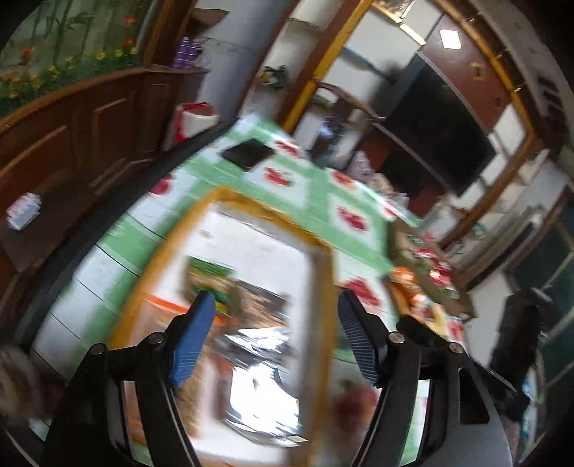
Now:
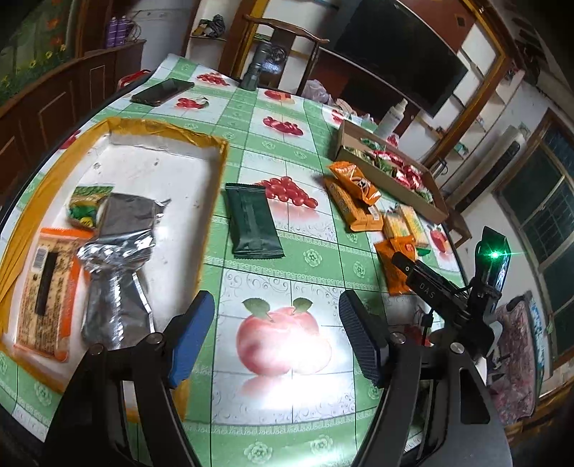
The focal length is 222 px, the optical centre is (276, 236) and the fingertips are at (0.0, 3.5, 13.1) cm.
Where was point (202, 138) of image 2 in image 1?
[312, 237]
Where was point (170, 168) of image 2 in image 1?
[282, 259]
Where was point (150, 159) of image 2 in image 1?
[261, 244]
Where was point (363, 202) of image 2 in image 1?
[415, 305]
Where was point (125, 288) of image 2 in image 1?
[278, 381]
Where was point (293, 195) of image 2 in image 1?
[367, 296]
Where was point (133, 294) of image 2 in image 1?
[283, 387]
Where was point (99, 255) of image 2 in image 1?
[246, 347]
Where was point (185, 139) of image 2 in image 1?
[293, 232]
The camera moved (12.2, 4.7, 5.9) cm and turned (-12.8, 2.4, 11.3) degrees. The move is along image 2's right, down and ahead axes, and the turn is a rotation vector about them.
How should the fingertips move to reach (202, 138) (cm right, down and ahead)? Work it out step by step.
Match in image 1: (312, 237)
Lens distortion: too large to triangulate
Depth ≈ 24.8 cm
Right of the camera ≈ -9.2 cm
Down from the camera ≈ -12.2 cm
From the fingertips = (right, down, depth) − fingertips = (-9.2, -12.2, 24.8) − (0.0, 3.5, 13.1) = (-9.2, -15.7, 11.7) cm
Would the fingertips close on that exact spot? no
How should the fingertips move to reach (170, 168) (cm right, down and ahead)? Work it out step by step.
Match in image 1: (282, 259)
Lens distortion: too large to triangulate
Depth ≈ 24.3 cm
Right of the camera ≈ -13.1 cm
Down from the camera ≈ -8.4 cm
From the fingertips = (right, down, depth) − fingertips = (-13.1, -8.4, 24.3) − (0.0, 3.5, 13.1) = (-13.1, -11.9, 11.2) cm
Would the fingertips close on that exact spot? no
